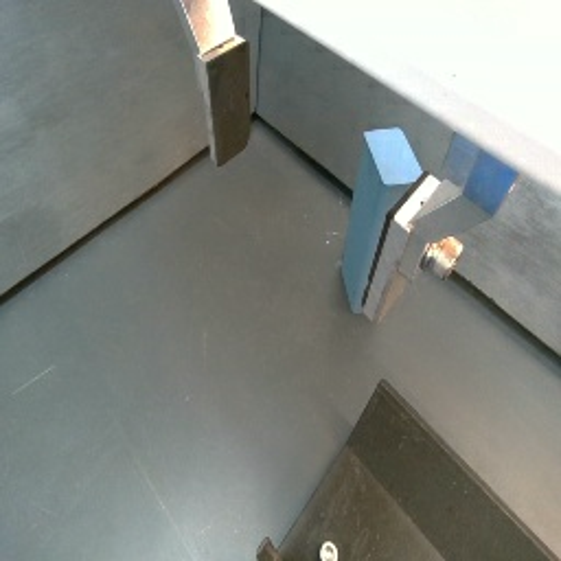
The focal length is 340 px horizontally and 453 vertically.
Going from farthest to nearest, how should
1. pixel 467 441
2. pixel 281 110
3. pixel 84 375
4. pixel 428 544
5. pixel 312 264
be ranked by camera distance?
pixel 281 110 → pixel 312 264 → pixel 84 375 → pixel 467 441 → pixel 428 544

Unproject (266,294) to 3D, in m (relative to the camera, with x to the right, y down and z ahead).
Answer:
(-0.006, 0.007, 0.286)

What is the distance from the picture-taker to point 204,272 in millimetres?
296

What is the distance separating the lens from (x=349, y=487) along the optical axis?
8.30 inches

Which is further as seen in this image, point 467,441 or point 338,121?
point 338,121

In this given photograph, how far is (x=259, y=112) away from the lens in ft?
1.275

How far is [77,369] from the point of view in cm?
25.4

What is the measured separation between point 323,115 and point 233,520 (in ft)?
0.934

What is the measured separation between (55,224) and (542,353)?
1.321 ft

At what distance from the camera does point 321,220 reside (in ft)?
1.069

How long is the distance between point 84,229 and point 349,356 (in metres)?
0.244

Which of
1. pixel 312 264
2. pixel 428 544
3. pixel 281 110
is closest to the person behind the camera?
pixel 428 544

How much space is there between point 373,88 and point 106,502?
1.082ft

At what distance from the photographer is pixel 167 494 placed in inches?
8.46

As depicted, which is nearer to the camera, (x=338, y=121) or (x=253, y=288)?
(x=253, y=288)

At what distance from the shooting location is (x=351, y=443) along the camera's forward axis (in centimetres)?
22.1

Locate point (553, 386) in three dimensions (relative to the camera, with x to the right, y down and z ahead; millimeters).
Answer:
(204, 57, 248)

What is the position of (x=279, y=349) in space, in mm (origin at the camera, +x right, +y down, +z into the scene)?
(4, 38, 262)

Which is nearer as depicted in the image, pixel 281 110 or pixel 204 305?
pixel 204 305

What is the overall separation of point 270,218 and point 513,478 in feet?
0.779

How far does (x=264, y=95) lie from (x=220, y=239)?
0.501 feet

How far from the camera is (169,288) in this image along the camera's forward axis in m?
0.289

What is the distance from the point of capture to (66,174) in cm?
29.5
